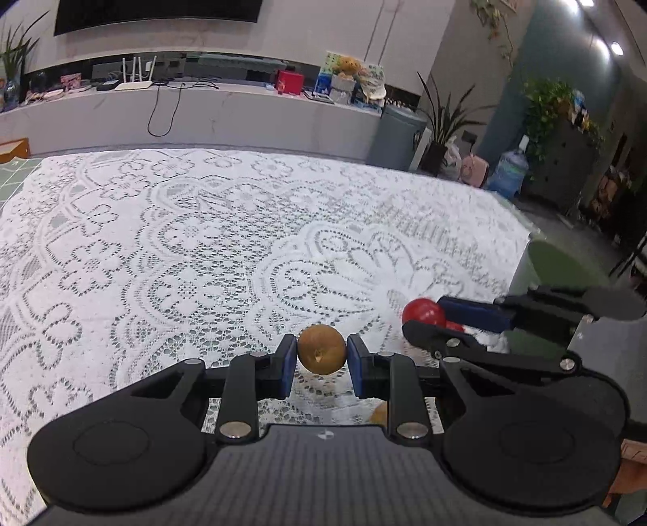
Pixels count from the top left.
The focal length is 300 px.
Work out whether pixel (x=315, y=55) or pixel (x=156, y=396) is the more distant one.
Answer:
pixel (x=315, y=55)
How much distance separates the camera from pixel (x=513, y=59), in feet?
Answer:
5.3 ft
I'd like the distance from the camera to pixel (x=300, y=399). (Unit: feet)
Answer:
0.6 ft
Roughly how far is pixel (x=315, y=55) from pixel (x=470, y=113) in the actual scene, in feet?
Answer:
4.3 ft
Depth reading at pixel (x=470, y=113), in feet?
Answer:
6.4 ft
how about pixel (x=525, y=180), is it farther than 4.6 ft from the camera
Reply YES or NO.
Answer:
YES
